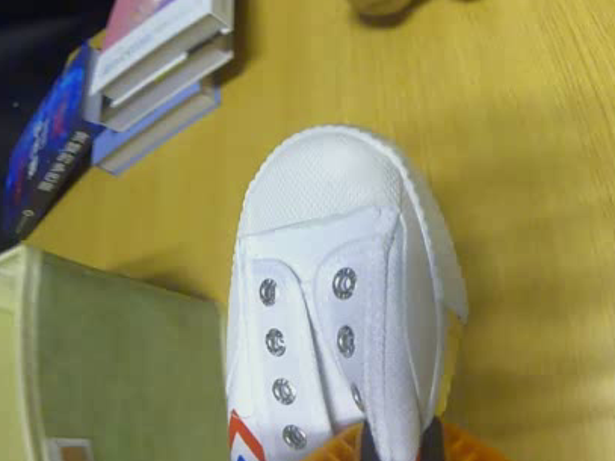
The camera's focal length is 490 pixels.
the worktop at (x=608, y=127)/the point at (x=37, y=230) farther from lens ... point at (x=37, y=230)
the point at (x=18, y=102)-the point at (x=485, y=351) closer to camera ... point at (x=485, y=351)
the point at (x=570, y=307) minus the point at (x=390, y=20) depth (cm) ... -14.8
